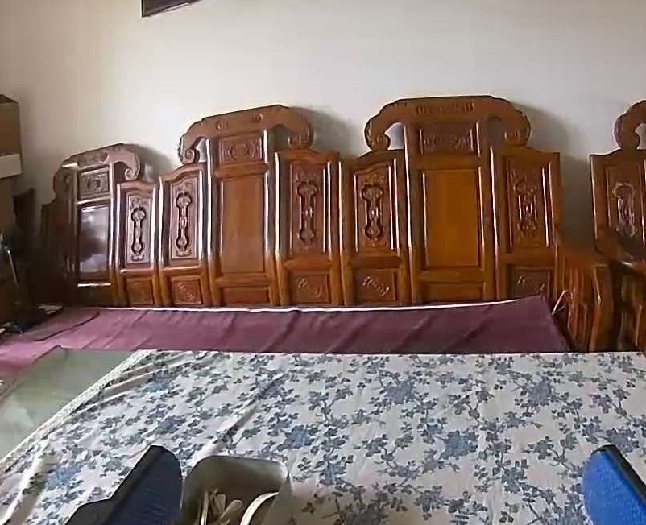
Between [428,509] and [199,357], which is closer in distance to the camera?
[428,509]

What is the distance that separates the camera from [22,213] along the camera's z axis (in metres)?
2.034

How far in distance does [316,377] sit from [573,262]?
0.723 meters

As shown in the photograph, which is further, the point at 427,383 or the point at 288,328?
the point at 288,328

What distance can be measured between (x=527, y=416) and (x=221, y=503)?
0.449 m

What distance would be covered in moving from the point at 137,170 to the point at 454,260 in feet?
4.125

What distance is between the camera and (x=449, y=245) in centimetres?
151.0

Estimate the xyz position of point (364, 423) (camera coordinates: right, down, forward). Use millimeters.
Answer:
(59, 239, 708)

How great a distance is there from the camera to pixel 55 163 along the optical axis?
2.027 m

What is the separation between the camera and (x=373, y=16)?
1.529 m

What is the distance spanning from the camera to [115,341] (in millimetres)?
1485

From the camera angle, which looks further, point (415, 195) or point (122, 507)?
point (415, 195)

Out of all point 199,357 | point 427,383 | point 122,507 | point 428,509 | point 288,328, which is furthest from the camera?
point 288,328

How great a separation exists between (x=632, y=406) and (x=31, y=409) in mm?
1091

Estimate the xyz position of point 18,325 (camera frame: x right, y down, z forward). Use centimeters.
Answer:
(-124.6, 21.8, 173.6)

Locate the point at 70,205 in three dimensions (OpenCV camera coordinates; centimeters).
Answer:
(-111.3, -27.0, 197.6)

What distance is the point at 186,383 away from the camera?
906 mm

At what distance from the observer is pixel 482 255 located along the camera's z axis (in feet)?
4.851

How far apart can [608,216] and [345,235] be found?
2.779 ft

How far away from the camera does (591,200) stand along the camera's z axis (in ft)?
4.668

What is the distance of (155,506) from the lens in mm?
97

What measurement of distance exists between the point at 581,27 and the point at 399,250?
0.974m

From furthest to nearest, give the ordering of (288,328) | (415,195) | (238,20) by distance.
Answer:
(238,20) → (415,195) → (288,328)
